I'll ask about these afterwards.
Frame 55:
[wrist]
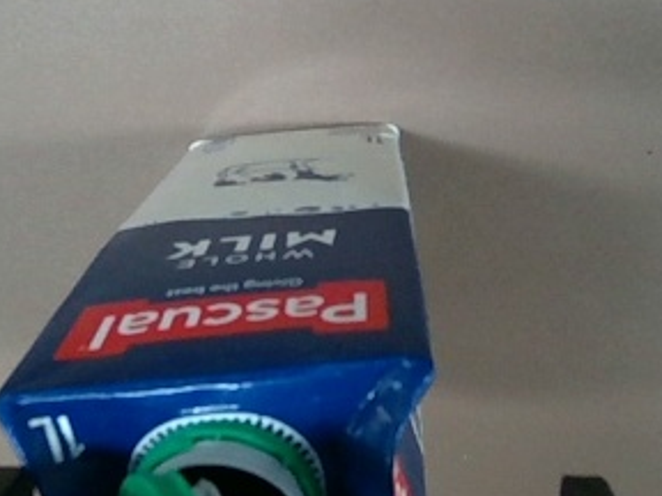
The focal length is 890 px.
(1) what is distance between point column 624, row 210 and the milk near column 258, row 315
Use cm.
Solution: 20.5 cm
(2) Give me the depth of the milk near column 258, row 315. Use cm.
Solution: 16.3 cm
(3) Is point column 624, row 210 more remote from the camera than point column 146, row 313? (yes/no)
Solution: Yes
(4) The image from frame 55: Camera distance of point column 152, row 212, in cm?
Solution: 23.8 cm
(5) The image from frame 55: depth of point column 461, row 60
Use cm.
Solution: 30.9 cm
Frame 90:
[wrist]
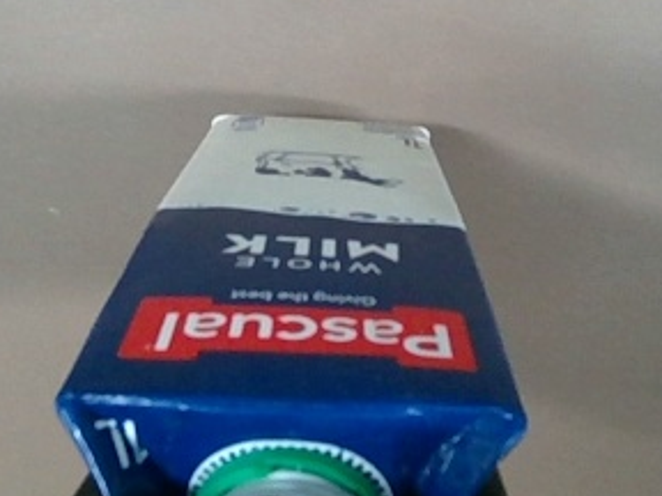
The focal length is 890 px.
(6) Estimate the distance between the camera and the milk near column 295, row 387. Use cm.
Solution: 12.6 cm
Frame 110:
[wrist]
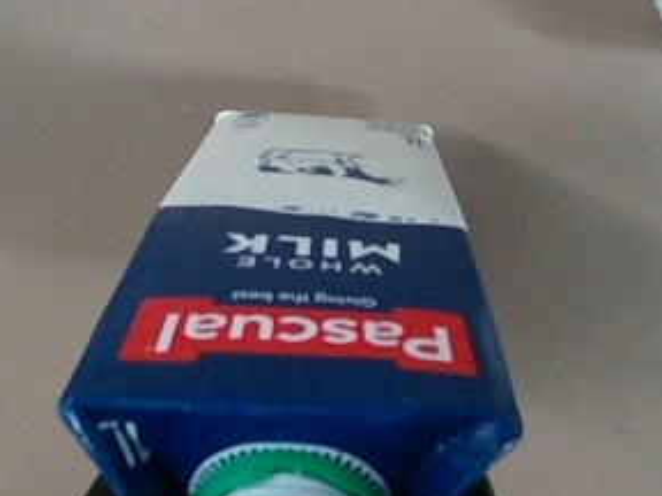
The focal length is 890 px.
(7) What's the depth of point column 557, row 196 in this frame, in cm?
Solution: 36.6 cm
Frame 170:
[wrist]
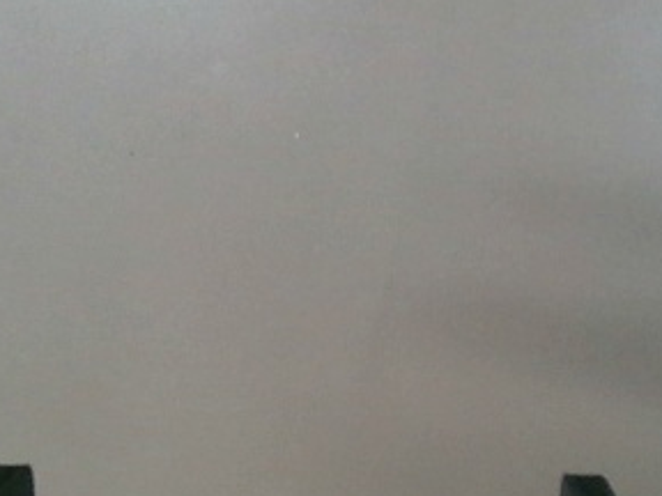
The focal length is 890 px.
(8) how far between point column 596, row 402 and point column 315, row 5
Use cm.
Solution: 34.4 cm
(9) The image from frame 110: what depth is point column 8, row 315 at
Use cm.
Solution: 39.5 cm
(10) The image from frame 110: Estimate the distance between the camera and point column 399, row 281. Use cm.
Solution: 15.7 cm
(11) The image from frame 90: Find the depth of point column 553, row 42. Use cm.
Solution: 33.7 cm
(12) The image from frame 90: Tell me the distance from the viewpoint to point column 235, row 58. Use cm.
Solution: 34.6 cm
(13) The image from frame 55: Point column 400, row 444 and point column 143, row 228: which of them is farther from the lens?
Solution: Point column 143, row 228
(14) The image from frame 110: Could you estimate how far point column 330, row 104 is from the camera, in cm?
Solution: 35.3 cm
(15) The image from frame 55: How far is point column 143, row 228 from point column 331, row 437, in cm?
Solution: 10.1 cm
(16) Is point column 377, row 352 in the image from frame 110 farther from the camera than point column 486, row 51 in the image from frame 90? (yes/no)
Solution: No
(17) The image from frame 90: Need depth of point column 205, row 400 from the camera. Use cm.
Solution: 12.3 cm
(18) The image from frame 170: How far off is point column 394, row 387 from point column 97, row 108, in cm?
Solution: 28.6 cm
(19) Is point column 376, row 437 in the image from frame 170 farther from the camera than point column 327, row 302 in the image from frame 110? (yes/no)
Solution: Yes
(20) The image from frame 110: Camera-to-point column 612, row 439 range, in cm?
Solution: 41.4 cm
